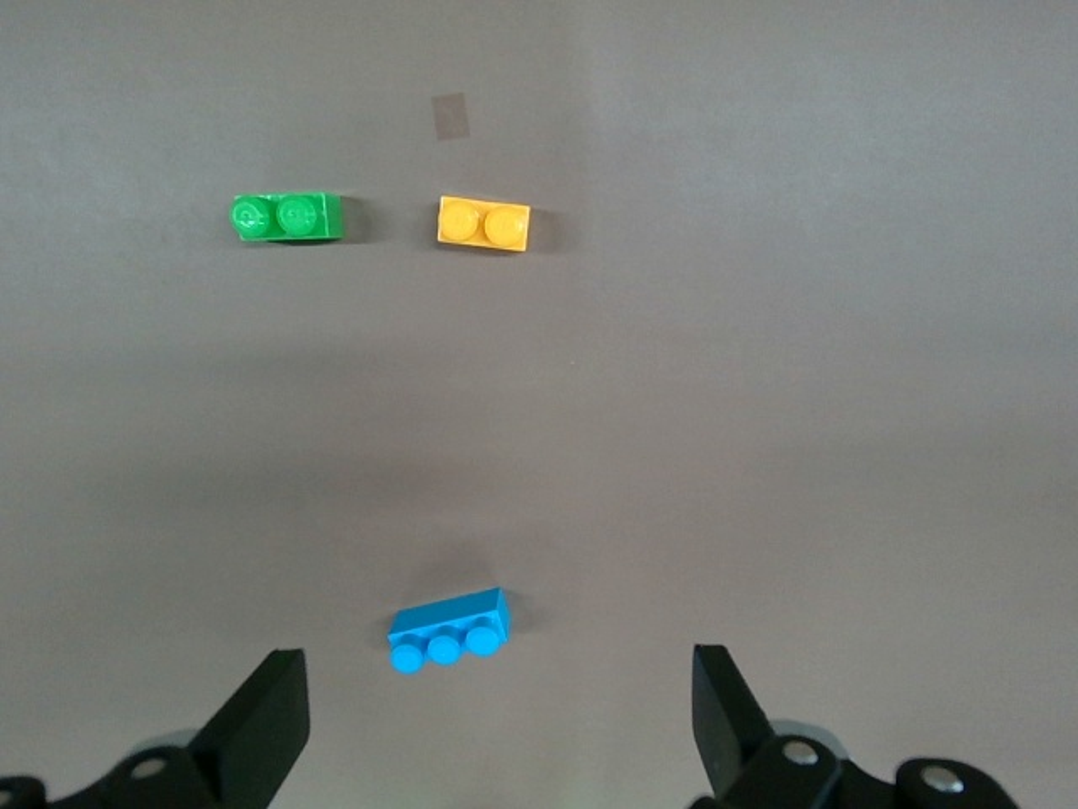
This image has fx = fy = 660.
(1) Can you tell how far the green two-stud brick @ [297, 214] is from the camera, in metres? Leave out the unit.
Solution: 0.435
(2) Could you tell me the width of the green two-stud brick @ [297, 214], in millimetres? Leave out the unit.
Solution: 31
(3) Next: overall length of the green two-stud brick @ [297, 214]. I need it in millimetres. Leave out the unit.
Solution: 72
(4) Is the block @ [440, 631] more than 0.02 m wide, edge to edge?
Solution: yes
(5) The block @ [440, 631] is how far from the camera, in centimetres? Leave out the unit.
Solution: 54.0
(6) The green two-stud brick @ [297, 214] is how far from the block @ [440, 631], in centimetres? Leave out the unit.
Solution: 34.0
